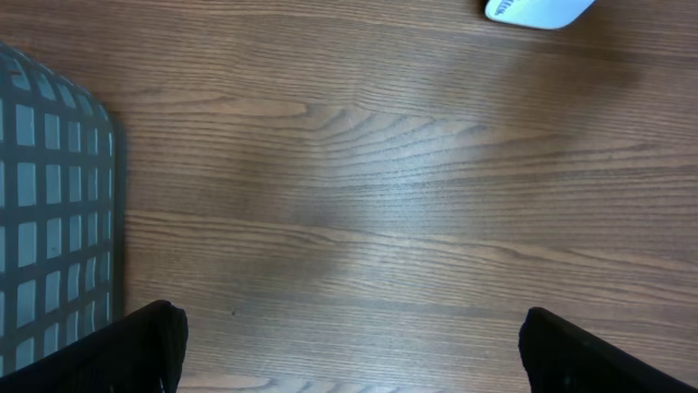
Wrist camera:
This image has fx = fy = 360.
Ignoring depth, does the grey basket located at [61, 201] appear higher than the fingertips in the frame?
yes
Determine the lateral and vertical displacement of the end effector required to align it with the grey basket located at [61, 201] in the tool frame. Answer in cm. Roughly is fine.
left by 20 centimetres; down by 4 centimetres
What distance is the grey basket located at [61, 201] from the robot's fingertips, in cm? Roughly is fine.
24 centimetres
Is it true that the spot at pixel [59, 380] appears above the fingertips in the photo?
no
